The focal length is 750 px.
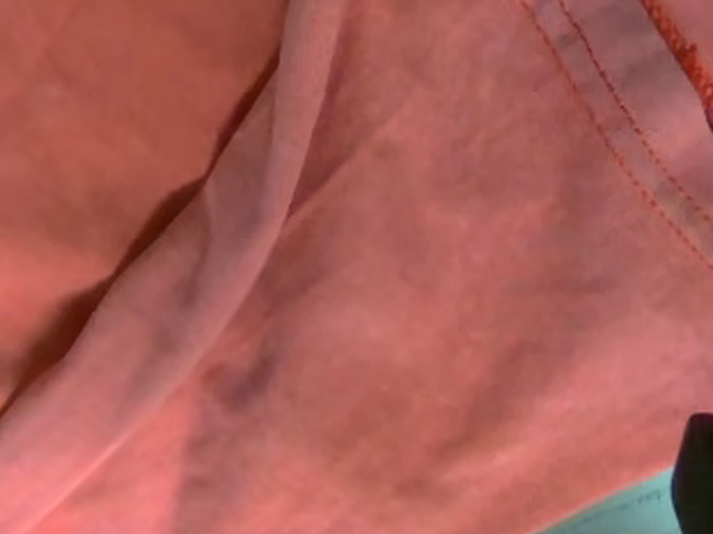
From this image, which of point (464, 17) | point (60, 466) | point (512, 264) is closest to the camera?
point (464, 17)

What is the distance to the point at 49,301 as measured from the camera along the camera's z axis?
19.6cm

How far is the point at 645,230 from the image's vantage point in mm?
160

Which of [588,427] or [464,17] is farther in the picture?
[588,427]

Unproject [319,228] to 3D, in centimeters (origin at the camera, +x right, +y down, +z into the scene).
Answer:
(-0.9, -0.9, 17.1)

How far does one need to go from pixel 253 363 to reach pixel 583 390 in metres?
0.081

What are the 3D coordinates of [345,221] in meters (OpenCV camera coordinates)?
(-0.003, -0.011, 0.170)

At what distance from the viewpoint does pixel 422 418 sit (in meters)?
0.193

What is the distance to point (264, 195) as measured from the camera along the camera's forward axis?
0.535 ft

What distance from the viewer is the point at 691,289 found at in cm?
16.4

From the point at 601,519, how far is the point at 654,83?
5.08 inches

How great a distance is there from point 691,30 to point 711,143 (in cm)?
2.3

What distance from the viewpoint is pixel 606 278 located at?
167mm

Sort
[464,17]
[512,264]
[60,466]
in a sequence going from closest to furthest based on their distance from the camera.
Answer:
[464,17], [512,264], [60,466]

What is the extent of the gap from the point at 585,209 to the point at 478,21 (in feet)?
0.151

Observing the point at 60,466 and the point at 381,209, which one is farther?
the point at 60,466

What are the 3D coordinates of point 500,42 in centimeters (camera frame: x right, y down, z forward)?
(2.9, -4.6, 15.1)

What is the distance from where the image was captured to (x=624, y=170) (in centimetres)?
15.6

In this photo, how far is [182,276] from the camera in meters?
0.180

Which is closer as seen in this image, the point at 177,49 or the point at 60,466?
the point at 177,49

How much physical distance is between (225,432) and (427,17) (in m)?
0.118

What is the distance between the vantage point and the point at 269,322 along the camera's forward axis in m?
0.184

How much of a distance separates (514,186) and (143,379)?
104mm
